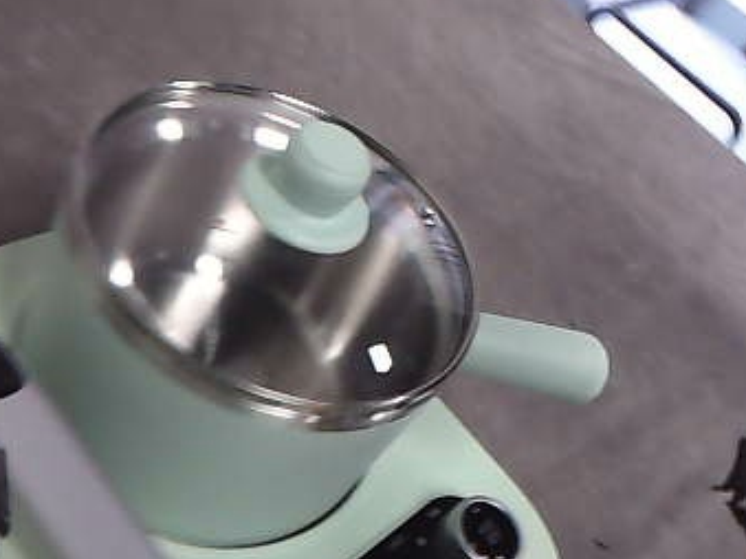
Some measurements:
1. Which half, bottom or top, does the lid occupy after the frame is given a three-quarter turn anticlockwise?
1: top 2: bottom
1
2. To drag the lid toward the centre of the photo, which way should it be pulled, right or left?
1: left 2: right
2
